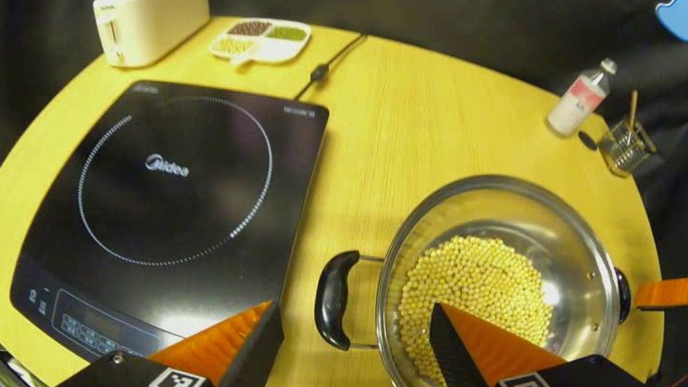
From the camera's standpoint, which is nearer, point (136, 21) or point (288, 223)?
point (288, 223)

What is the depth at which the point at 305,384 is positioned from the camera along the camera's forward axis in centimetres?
19.1

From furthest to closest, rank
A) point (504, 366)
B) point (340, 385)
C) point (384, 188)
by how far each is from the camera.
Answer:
point (384, 188), point (340, 385), point (504, 366)

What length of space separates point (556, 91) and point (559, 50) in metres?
0.111

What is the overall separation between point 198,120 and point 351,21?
372 millimetres

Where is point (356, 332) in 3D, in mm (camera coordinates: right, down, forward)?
(8, 126, 220)

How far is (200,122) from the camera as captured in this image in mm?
264

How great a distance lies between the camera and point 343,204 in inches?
11.71

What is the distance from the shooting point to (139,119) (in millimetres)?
255

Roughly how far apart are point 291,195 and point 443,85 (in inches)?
13.73

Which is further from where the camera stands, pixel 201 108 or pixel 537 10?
pixel 537 10

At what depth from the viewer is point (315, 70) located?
1.239 feet

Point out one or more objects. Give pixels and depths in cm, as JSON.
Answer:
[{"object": "yellow round table", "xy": [397, 122], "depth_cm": 37.6}, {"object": "divided dish", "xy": [261, 39], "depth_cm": 42.1}, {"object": "induction cooktop", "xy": [169, 208], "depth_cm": 21.3}]

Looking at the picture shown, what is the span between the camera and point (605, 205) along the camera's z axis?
14.13 inches

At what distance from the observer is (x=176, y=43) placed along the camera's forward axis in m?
0.393

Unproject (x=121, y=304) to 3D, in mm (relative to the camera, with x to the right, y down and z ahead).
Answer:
(-162, 92, 163)

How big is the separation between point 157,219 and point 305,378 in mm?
181

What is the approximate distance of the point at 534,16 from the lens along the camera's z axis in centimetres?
36.2
